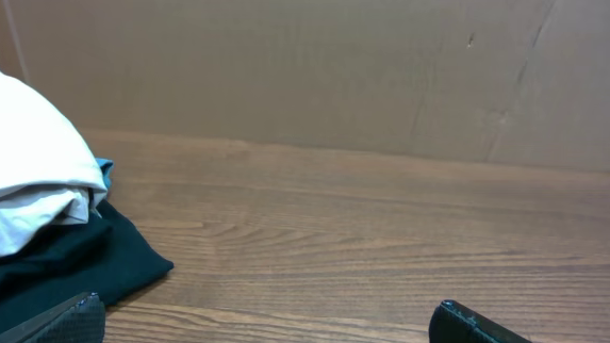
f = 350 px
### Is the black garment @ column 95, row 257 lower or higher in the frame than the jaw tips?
higher

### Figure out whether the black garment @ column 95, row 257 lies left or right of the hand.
left

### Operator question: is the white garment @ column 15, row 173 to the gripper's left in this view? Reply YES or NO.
YES

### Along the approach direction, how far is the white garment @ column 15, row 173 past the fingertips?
0.15 m

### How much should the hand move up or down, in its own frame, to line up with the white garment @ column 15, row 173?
down: 0.02 m

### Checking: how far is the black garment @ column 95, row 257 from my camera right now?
0.29 m

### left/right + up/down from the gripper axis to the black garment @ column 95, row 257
left: 0.15 m, down: 0.11 m

